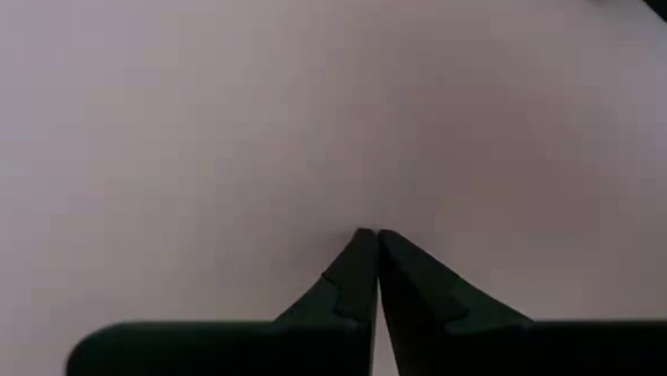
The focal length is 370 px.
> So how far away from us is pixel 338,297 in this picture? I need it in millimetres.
About 66 millimeters from the camera.
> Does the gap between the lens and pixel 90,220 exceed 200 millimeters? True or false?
false
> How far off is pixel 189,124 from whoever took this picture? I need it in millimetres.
Estimated at 103 millimeters.
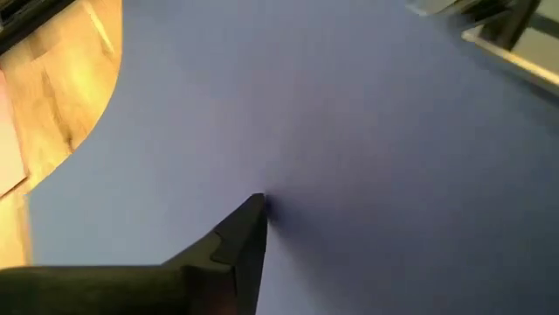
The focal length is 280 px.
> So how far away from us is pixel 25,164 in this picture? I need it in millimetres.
About 279 millimeters from the camera.
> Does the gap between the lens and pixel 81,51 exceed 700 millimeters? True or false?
false
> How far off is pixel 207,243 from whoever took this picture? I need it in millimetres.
Estimated at 65 millimeters.
